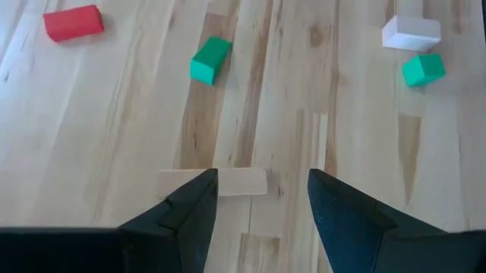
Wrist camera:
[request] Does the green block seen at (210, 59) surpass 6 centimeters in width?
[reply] No
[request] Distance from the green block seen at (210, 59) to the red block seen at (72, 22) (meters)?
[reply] 0.17
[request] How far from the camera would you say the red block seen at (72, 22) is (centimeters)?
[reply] 29
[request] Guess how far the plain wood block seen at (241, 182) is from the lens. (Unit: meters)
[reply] 0.27
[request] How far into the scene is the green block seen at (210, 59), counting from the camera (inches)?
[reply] 12
